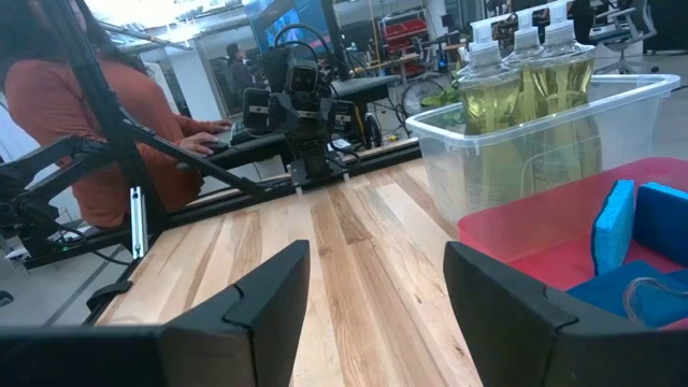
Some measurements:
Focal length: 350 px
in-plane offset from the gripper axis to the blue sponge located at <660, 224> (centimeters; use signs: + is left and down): (-29.7, 9.0)
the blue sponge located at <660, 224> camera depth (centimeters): 33.6
